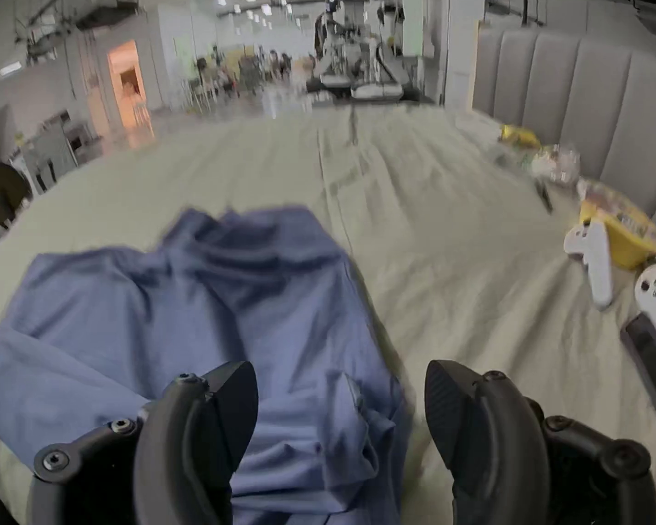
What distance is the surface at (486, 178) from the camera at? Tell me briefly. The camera is separated from the surface at (486, 178) by 383 millimeters.
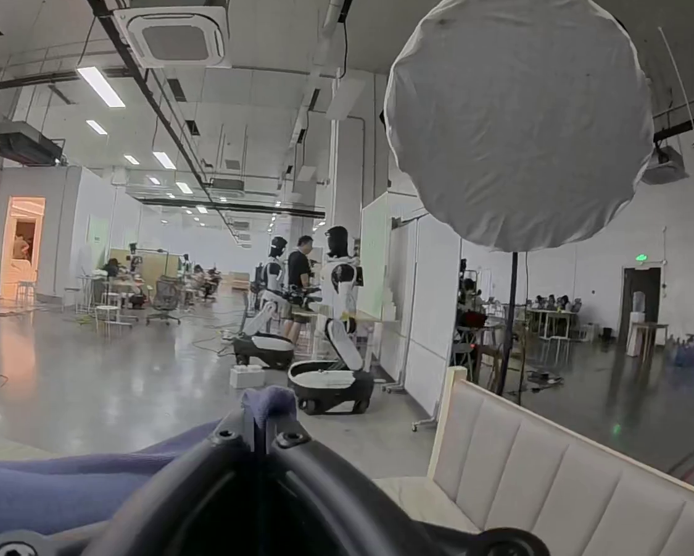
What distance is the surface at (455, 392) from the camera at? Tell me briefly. The camera is separated from the surface at (455, 392) by 1060 millimeters.
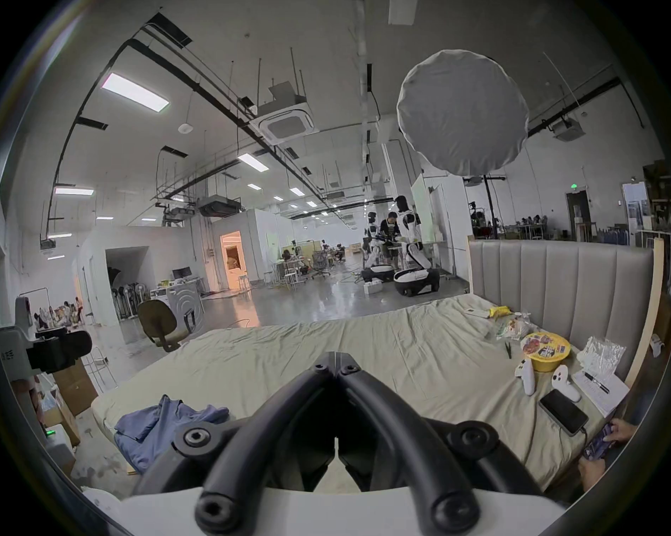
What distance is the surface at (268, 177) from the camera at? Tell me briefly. The camera is separated from the surface at (268, 177) by 7324 millimeters.
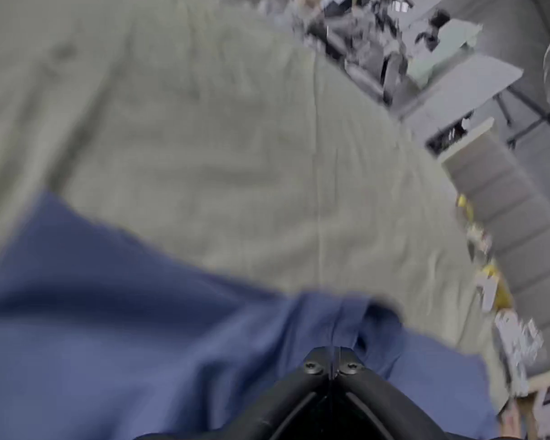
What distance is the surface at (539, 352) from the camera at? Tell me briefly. The camera is separated from the surface at (539, 352) by 409 millimeters.
